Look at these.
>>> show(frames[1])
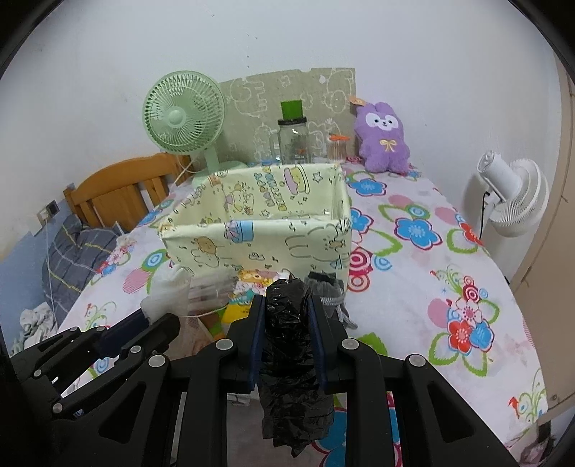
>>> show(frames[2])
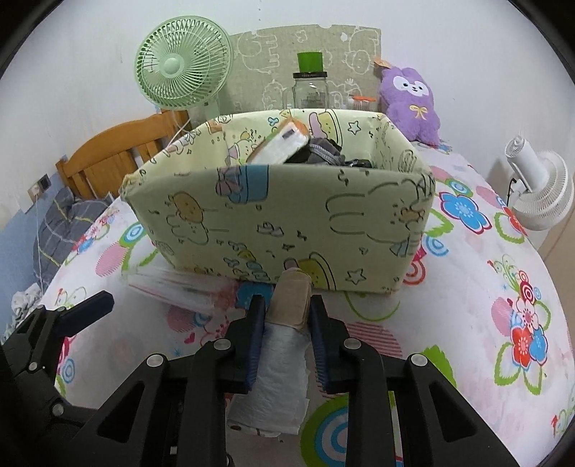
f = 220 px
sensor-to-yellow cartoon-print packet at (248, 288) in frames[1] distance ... 0.192 m
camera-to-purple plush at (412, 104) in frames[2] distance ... 0.344 m
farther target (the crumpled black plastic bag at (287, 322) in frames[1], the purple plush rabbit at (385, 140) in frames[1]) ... the purple plush rabbit
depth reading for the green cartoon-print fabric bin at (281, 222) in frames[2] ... 0.119 m
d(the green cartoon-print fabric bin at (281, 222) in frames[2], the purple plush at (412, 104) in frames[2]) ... 0.457 m
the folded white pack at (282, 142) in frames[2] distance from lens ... 0.157 m
